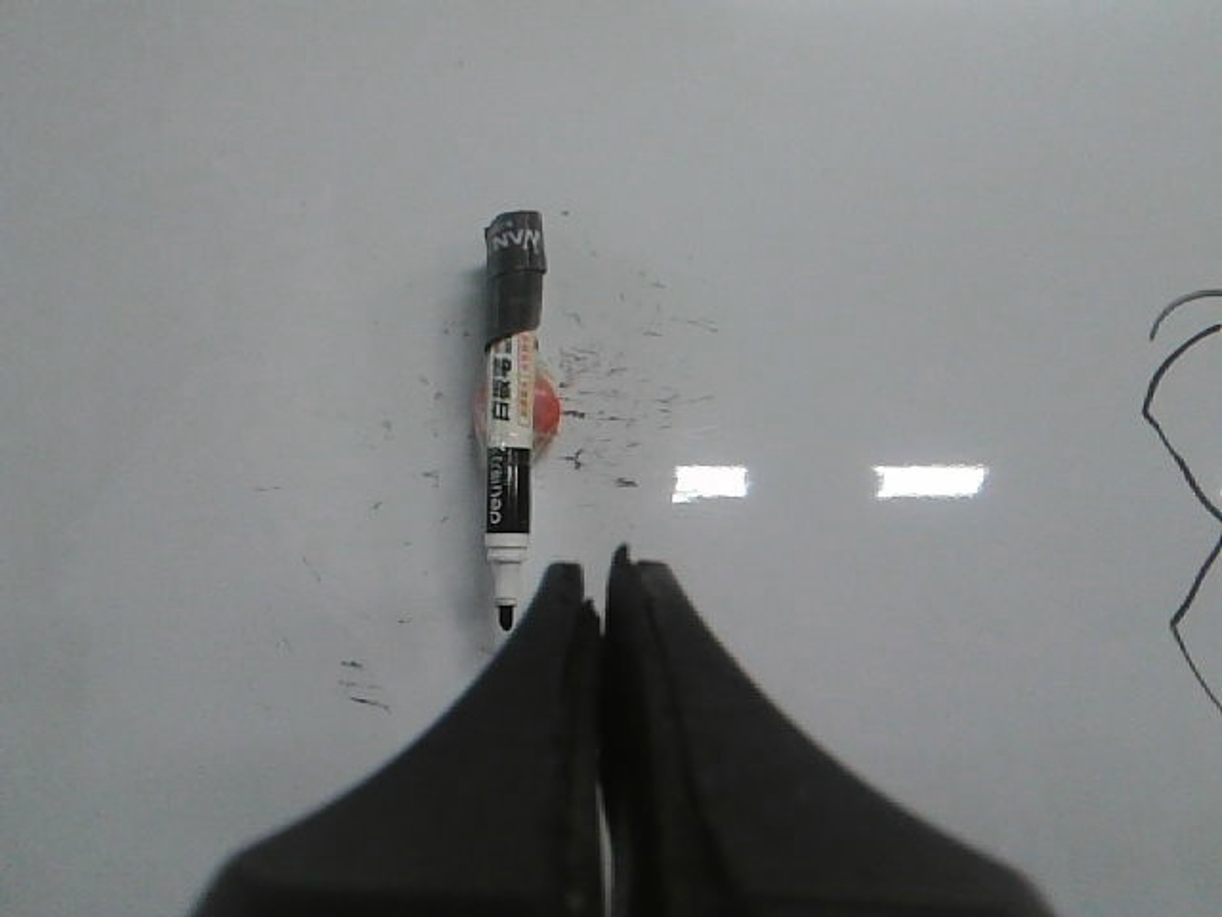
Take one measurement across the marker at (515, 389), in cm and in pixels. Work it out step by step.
Physical size ≈ 13.0 cm
Edges: (515, 213), (515, 604)
Size in pixels = 604 - 213 = 391 px
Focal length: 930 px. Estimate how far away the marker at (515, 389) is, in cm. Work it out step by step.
Depth = focal length × physical size / size in pixels = 930 × 13.0 / 391 = 30.9 cm
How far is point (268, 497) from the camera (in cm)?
32.9
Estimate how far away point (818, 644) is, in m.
0.326
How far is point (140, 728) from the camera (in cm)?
32.0
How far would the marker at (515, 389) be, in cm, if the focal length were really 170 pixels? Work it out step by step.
Depth = focal length × physical size / size in pixels = 170 × 13.0 / 391 = 5.7 cm
